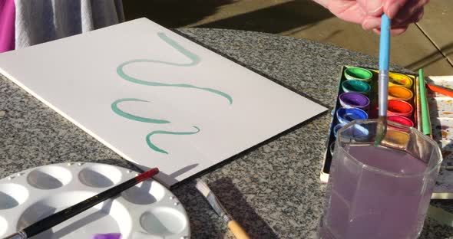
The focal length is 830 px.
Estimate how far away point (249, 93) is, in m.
0.930
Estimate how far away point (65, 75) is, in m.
0.933
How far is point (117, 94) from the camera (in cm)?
90.1
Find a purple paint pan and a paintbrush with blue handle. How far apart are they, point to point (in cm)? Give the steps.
Purple paint pan: pixel (354, 100), depth: about 88.8 cm
Paintbrush with blue handle: pixel (382, 78), depth: about 75.8 cm
Offset across the image: about 1.8 cm
Depth offset = 88.8 - 75.8 = 13.0 cm
Distance = sqrt(offset across the image^2 + depth offset^2) = sqrt(1.8^2 + 13.0^2) = 13.1 cm
